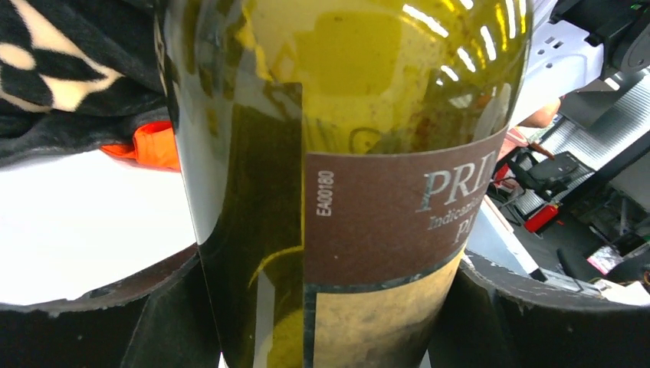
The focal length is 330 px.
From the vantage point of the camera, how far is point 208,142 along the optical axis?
6.3 cm

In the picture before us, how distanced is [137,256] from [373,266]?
27.4 centimetres

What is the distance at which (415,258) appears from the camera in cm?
6.9

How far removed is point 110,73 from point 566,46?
1.411ft

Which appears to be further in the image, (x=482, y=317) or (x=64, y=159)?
(x=64, y=159)

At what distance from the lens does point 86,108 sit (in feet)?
0.997

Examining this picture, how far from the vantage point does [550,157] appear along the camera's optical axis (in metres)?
3.174

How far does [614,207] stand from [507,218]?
88.7cm

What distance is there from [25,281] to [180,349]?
0.221 meters

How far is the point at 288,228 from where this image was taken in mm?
64

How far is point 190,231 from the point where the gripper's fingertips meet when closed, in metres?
0.222

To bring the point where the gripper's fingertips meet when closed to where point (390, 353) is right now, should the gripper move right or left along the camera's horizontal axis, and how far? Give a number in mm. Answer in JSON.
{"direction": "right", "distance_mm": 17}

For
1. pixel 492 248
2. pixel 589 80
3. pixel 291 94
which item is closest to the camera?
pixel 291 94

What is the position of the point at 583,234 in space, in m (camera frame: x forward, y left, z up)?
(3.111, -2.402, -0.474)

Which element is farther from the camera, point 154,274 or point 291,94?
point 154,274

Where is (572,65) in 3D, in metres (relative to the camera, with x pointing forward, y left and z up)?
(0.312, -0.231, 0.114)

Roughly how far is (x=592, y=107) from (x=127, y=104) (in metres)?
3.999

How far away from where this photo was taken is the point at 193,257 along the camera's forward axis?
9.9 cm

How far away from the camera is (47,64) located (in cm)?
26.9

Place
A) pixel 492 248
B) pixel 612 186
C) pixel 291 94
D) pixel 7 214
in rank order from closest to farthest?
pixel 291 94 < pixel 7 214 < pixel 492 248 < pixel 612 186

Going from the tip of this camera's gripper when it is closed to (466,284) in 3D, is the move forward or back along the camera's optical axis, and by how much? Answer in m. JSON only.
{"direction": "back", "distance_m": 0.065}

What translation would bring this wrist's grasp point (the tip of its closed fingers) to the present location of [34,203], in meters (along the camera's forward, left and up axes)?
(0.114, 0.236, 0.004)

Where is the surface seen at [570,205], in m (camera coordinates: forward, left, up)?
(3.145, -2.302, -0.192)

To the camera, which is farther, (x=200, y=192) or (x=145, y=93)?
(x=145, y=93)

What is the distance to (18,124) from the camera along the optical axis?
0.282 metres

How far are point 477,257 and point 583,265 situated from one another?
333.6 cm

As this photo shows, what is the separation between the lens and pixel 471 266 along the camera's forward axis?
9.1cm
